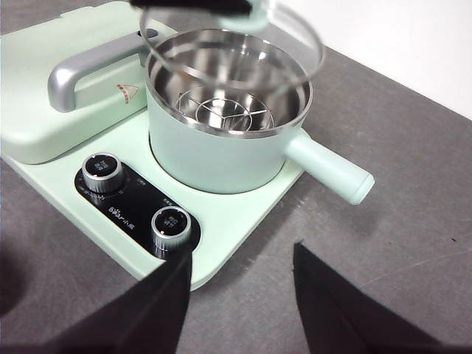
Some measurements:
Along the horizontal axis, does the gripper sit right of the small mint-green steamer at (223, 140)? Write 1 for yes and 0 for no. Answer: 1
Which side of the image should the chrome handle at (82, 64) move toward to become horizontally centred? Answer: right
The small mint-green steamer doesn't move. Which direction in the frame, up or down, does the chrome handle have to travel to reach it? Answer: down
